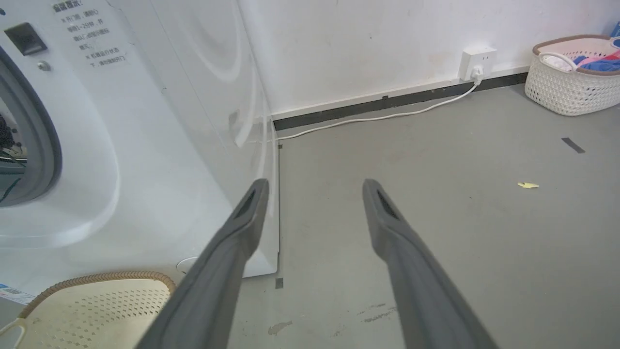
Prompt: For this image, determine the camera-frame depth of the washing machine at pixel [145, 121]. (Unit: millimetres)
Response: 216mm

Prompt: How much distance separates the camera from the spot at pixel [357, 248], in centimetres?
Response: 51.4cm

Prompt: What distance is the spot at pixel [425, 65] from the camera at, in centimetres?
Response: 75.1cm

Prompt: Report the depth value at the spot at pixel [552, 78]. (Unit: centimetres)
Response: 65.0cm

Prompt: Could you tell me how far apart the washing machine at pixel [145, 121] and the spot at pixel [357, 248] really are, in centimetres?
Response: 44.7cm

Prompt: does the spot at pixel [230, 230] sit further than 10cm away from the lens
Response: No

